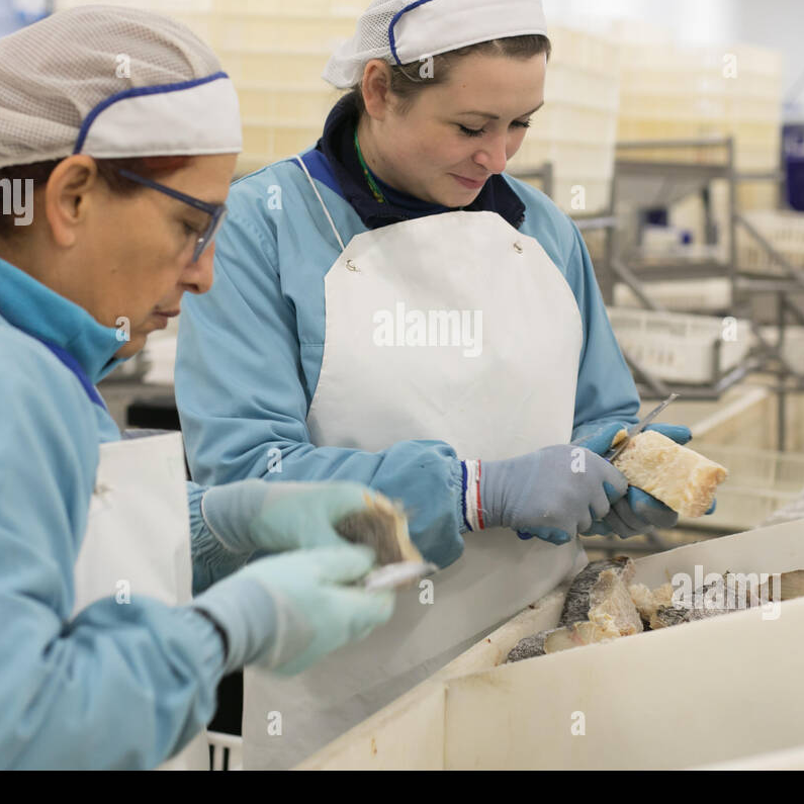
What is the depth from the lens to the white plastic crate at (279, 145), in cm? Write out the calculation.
Edges: (243, 135), (319, 135)
True size across the line of sight ≈ 27.1 cm
Apparent size = 319 - 243 = 76 px
Focal length ≈ 1130 px
Depth = focal length · true size / apparent size = 1130 · 27.1 / 76 = 402.9 cm
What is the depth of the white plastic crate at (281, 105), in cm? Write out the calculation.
Edges: (237, 90), (337, 96)
True size across the line of sight ≈ 35.4 cm
Apparent size = √((337 - 237)² + (96 - 90)²) = 100 px
Depth = focal length · true size / apparent size = 1130 · 35.4 / 100 = 400.0 cm
